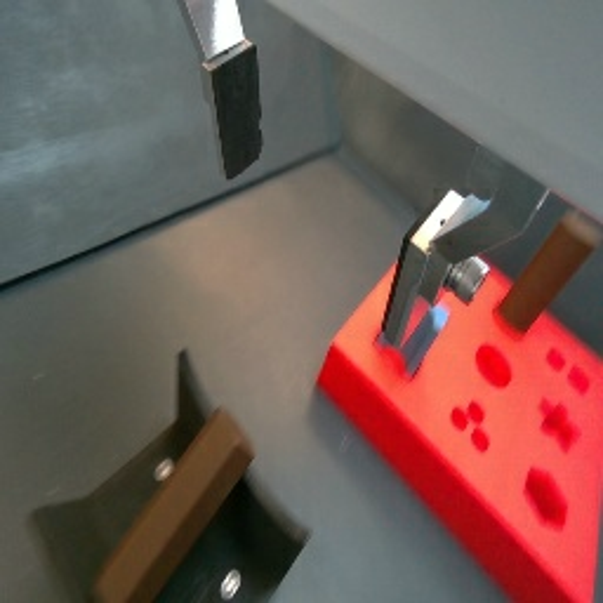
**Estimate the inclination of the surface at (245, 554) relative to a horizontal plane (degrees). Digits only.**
2

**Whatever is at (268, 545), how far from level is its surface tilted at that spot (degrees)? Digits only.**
90

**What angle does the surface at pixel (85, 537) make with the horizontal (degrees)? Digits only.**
52

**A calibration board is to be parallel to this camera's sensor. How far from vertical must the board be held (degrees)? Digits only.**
45

